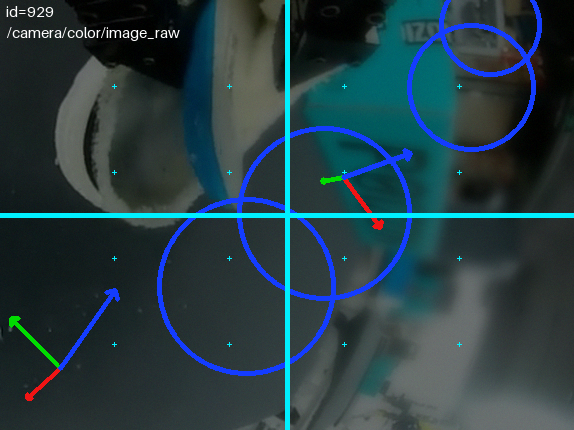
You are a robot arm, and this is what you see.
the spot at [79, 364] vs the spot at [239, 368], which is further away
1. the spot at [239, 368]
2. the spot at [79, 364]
1.
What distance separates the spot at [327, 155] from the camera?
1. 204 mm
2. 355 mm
2.
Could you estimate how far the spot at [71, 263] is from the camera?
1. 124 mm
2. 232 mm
1.
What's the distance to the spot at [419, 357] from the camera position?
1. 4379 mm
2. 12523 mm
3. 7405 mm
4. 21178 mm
1.
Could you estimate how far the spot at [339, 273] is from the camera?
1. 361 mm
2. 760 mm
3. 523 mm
3.
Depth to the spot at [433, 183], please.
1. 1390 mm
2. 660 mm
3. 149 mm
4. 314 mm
4.
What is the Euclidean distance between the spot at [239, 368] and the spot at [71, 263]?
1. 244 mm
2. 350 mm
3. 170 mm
1.
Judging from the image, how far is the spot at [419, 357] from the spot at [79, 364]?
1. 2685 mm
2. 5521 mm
2.
